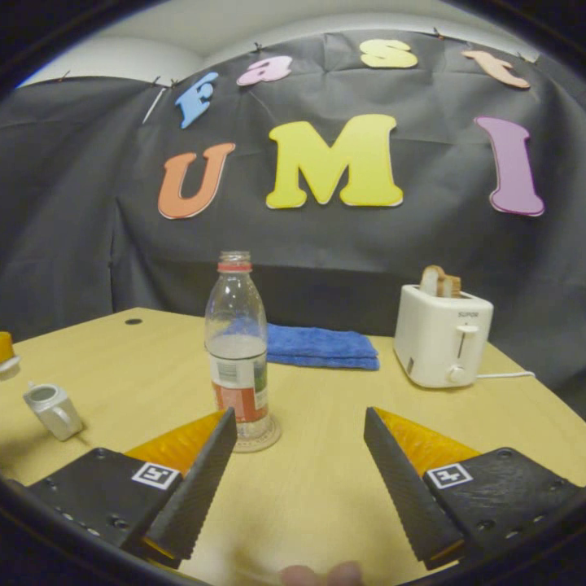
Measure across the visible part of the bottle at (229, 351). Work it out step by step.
Physical span ≈ 5.6 cm
Edges: (209, 354), (266, 348)
Span in pixels = sqrt((266 - 209)^2 + (354 - 348)^2) = 57 px
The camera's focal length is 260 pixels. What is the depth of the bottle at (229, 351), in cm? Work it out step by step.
Distance from the camera = focal length * physical span / span in pixels = 260 * 5.6 / 57 = 25.5 cm
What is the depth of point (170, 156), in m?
0.83
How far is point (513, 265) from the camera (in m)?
0.47
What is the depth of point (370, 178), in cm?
58.1
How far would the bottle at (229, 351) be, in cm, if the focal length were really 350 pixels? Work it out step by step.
Distance from the camera = focal length * physical span / span in pixels = 350 * 5.6 / 57 = 34.4 cm
